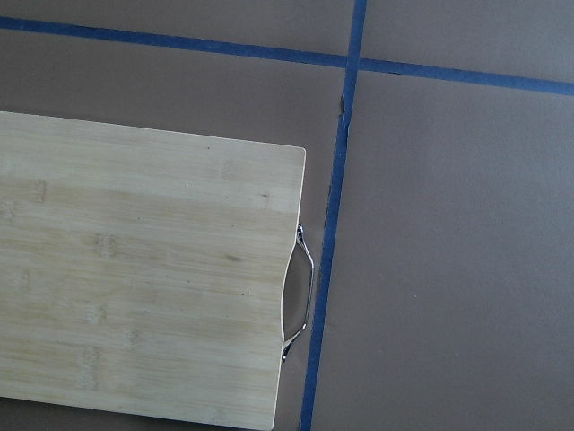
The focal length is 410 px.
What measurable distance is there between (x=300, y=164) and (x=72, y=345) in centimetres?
24.9

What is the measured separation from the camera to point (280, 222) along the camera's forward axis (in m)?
0.351

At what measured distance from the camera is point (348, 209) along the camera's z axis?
36.2 cm

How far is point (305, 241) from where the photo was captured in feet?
1.187

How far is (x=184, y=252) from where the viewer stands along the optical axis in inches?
13.84

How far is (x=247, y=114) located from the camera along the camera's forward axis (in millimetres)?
360

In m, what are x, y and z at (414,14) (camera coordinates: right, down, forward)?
(0.109, -0.172, 0.358)

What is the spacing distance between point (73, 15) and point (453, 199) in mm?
367

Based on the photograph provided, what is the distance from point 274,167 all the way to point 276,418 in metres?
0.220

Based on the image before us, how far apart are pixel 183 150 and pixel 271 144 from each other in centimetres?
7.5

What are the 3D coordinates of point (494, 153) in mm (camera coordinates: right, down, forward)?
(179, -52, 359)

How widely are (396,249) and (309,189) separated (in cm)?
9.2

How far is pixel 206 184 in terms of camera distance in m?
0.351

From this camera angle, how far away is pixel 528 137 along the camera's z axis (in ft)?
1.178

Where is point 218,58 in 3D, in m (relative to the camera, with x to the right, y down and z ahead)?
(-0.061, -0.135, 0.360)

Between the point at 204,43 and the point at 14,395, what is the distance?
1.138 feet

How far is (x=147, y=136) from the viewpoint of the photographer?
352 millimetres

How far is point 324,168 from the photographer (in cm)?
36.1
